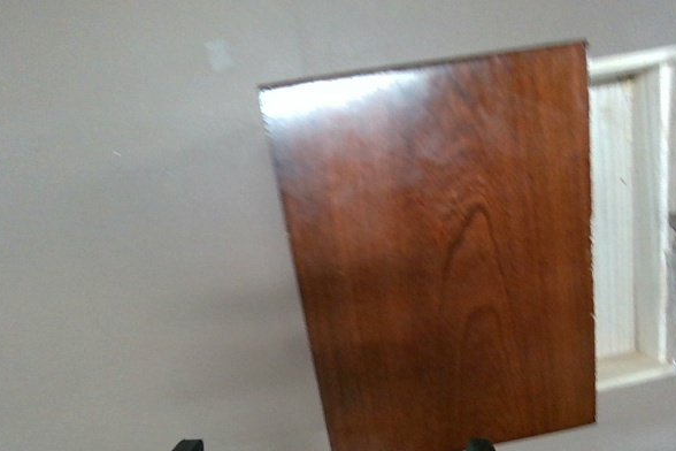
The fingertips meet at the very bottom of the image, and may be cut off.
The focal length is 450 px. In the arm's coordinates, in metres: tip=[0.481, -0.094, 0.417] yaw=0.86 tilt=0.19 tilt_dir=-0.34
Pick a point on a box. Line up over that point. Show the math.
Box: at (440, 254)
Where the gripper would land: (332, 287)
Gap right in the image ≈ 0.091 m
Gap up in the image ≈ 0.024 m
Image right, in the arm's axes = (cos(yaw), sin(yaw)) = (cos(0.86), sin(0.86)) = (0.652, 0.758)
Image up, in the arm's axes = (-sin(yaw), cos(yaw)) = (-0.758, 0.652)
Move = gap right × image right + gap up × image up = 0.091 × (0.652, 0.758) + 0.024 × (-0.758, 0.652) = (0.041, 0.085) m
New position = tip + move = (0.481, -0.094) + (0.041, 0.085) = (0.522, -0.009) m
Length of the move = √(0.041² + 0.085²) = 0.094 m
Lined up before moving (within 0.02 m)? 0.094 ≥ 0.02, so no
